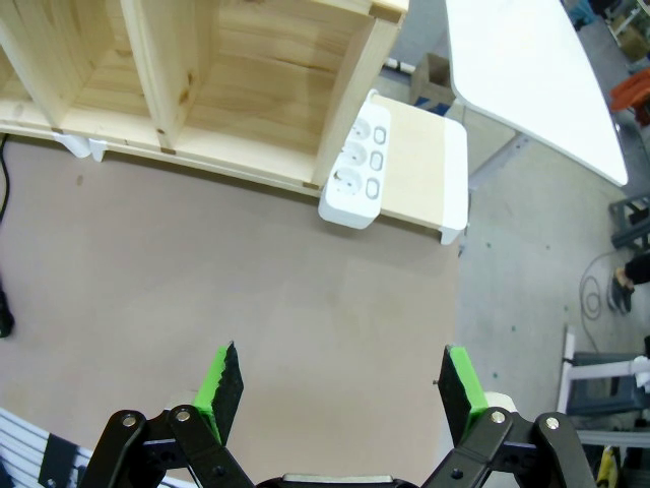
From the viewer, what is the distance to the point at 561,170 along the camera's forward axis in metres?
1.962

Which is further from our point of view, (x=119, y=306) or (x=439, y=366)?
(x=439, y=366)

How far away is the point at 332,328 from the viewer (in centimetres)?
47.5

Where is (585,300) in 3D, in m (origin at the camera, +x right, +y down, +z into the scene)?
(1.475, 0.271, 1.712)

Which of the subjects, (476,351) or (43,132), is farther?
(476,351)

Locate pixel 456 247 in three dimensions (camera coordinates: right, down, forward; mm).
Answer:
(205, -8, 553)

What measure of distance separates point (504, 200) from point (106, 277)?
183.6 cm

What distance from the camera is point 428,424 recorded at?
463 millimetres

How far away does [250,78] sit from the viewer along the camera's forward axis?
47.8 centimetres

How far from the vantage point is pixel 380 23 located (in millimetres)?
215

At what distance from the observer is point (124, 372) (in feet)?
1.310

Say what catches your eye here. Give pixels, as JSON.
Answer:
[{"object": "plug", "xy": [4, 317]}]

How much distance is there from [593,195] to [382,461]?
241.2 cm

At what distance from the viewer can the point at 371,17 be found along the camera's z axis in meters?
0.231

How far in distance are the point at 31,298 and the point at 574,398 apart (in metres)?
2.117

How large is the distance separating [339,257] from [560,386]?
5.575 ft

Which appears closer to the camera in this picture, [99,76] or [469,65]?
[99,76]

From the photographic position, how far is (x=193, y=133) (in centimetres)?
43.7
